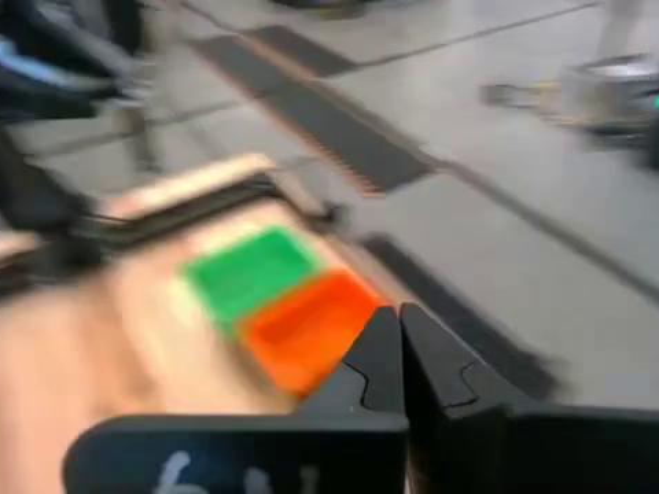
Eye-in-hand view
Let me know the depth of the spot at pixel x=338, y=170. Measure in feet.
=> 8.4 feet
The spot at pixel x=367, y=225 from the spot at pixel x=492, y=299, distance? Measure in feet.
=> 2.3 feet
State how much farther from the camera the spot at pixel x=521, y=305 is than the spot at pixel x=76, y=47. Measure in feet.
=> 4.9 feet
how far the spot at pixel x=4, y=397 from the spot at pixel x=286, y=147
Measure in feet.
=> 7.7 feet
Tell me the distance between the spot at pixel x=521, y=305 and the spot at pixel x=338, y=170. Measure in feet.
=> 4.1 feet
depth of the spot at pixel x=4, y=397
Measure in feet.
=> 1.9 feet
